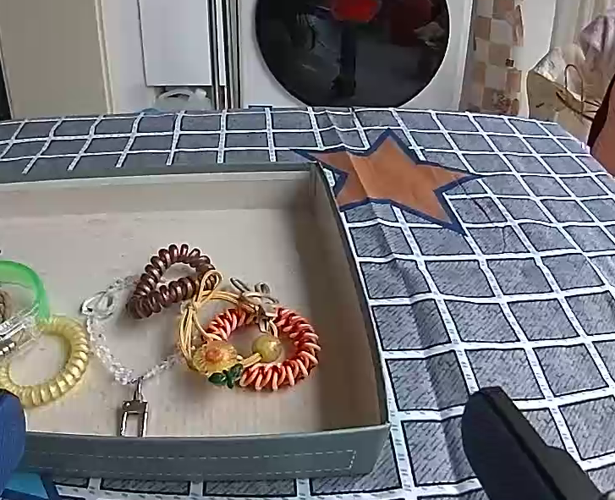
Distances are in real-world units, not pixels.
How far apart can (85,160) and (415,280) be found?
0.294 m

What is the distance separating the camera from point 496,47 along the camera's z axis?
1300 mm

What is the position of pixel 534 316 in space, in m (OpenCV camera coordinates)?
(0.136, 0.039, 0.288)

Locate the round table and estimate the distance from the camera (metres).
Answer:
(551, 311), 0.292 metres

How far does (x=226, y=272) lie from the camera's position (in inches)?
11.87

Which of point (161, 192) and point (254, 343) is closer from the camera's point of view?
point (254, 343)

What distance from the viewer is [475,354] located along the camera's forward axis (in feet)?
0.845

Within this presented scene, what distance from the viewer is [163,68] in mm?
1327

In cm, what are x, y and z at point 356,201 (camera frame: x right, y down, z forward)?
(3.6, -3.5, 37.7)

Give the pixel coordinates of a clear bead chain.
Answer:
(119, 353)

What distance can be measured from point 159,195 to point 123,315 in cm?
11.0

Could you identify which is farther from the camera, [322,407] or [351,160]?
[351,160]

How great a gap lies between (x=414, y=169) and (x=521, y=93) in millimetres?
1149

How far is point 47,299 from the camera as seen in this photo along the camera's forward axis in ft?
0.887

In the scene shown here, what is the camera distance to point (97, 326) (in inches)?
10.09

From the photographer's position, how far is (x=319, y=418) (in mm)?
224

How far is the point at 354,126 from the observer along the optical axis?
1.598 feet

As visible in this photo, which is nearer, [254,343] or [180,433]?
[180,433]

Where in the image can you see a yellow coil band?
(44, 360)

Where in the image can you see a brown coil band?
(170, 280)

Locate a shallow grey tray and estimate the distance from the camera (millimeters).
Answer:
[204,462], 182 millimeters

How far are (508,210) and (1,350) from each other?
1.153 ft
